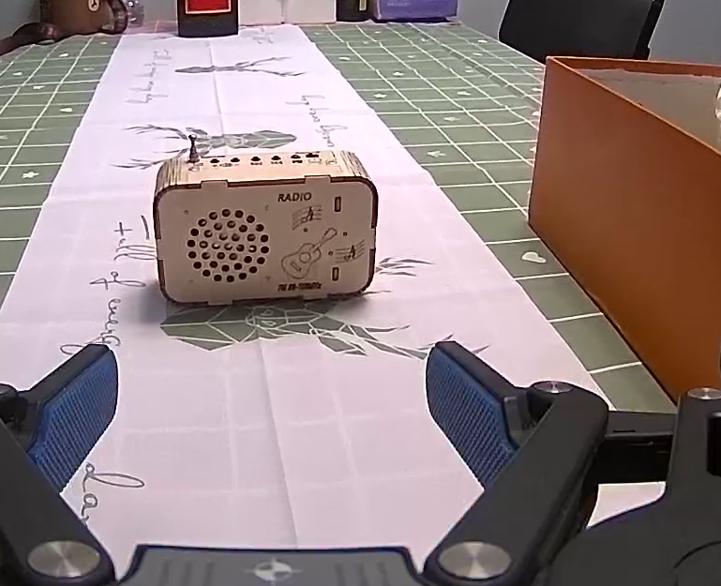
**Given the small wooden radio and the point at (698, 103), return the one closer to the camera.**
small wooden radio

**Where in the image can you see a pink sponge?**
Not in this picture.

